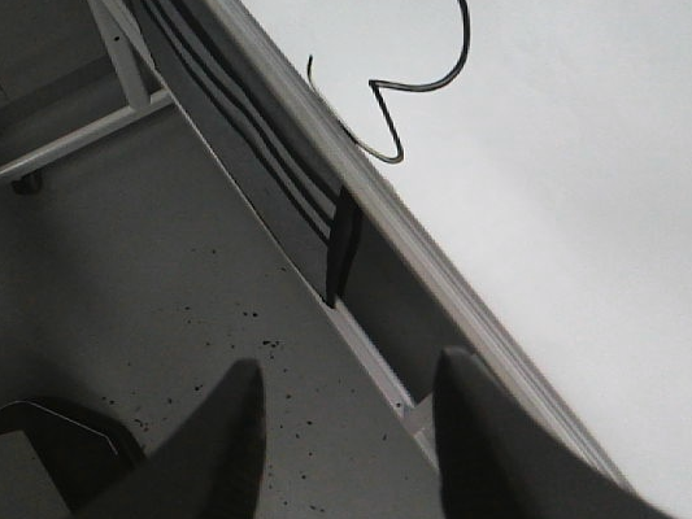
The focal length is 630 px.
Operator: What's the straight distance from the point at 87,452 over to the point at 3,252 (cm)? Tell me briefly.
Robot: ~44.2 cm
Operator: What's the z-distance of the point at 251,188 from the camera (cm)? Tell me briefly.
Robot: Around 68.0 cm.
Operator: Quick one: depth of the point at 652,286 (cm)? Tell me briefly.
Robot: I'd estimate 25.1 cm.
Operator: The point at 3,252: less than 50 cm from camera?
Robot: No.
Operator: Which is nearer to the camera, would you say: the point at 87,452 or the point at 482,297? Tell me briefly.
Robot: The point at 482,297 is closest.
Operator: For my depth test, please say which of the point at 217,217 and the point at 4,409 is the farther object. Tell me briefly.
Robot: The point at 217,217, by depth.
